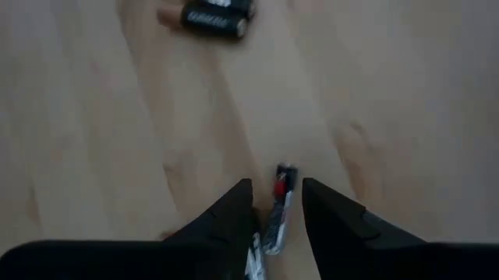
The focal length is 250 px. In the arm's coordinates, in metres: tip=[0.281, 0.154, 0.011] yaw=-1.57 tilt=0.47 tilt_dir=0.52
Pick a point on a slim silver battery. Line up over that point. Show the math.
Slim silver battery: pixel (274, 225)
Going straight down, the gripper lands at: (280, 181)
Error right in the image ≈ -0.003 m
Error up in the image ≈ -0.021 m
Image right, in the arm's axes = (cos(yaw), sin(yaw)) = (cos(-1.57), sin(-1.57)) = (0.001, -1.000)
Image up, in the arm's axes = (-sin(yaw), cos(yaw)) = (1.000, 0.001)
Move = error right * image right + error up * image up = -0.003 * (0.001, -1.000) + (-0.021) * (1.000, 0.001) = (-0.021, 0.003) m
New position = tip + move = (0.281, 0.154) + (-0.021, 0.003) = (0.260, 0.157) m
Distance to move = sqrt((-0.021)^2 + 0.003^2) = 0.021 m
Lined up already (within 0.02 m)? 0.021 >= 0.02, so no
